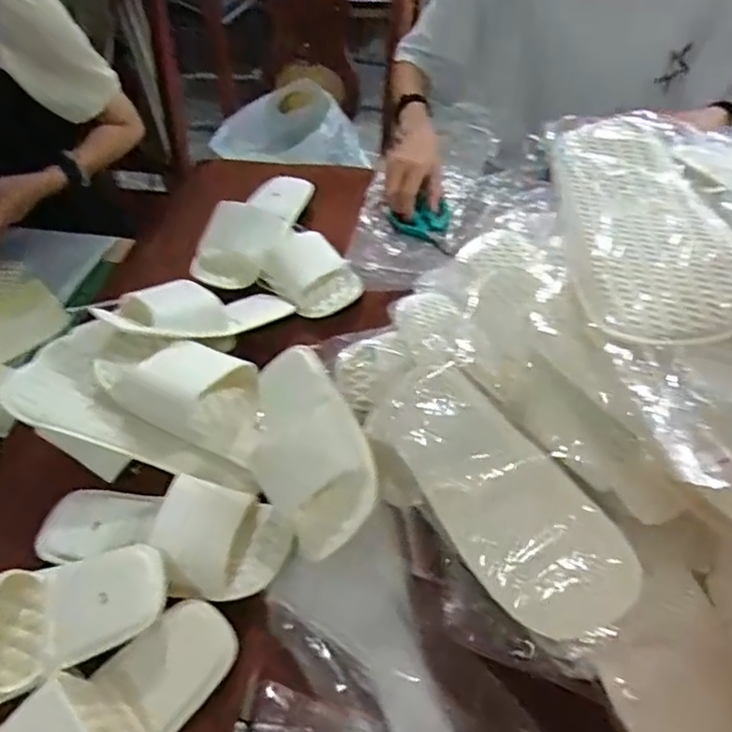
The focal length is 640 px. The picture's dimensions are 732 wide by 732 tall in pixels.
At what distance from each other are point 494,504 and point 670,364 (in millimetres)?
160

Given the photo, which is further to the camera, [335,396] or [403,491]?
[335,396]

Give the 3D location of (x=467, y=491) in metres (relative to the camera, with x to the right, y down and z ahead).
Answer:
(0.077, 0.096, 0.491)

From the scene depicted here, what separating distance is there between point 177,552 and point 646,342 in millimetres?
410

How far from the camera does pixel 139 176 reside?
1.553 m

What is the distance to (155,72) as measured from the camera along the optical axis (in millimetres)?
1452

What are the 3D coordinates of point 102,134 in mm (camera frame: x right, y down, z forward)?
(-467, -411, 1142)

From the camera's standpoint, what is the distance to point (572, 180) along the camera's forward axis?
20.88 inches

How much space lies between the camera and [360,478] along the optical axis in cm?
55.0

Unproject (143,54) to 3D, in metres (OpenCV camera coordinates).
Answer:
(-0.497, -0.696, 1.441)

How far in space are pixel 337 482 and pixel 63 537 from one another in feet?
0.870

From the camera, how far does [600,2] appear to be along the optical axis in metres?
0.936

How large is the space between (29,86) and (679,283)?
1.029 metres

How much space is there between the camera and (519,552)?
468mm

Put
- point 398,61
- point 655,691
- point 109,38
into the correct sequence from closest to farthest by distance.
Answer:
point 655,691
point 398,61
point 109,38

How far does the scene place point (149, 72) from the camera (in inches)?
57.70

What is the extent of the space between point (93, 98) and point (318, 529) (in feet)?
2.983

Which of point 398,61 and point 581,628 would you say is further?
point 398,61

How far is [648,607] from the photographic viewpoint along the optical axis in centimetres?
46.0

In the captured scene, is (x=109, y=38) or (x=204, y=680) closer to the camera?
(x=204, y=680)

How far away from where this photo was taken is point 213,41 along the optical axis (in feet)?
4.431

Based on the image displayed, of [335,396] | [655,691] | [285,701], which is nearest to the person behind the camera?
[655,691]

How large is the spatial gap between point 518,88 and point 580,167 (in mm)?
568
